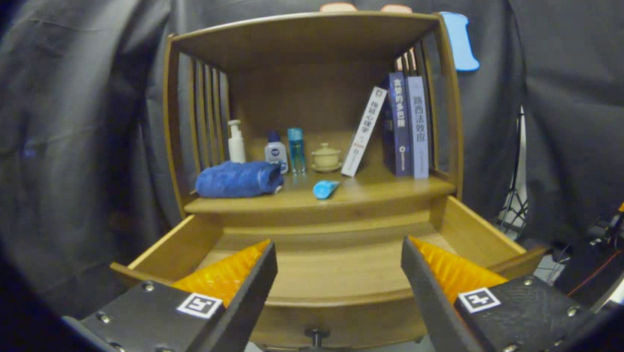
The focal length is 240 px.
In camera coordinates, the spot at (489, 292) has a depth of 6.4 cm.
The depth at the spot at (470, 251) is 31.4 cm.
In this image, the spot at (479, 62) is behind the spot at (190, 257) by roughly 30.1 cm.
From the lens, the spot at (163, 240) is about 32.8 cm away.
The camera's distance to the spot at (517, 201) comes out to 99.0 cm.
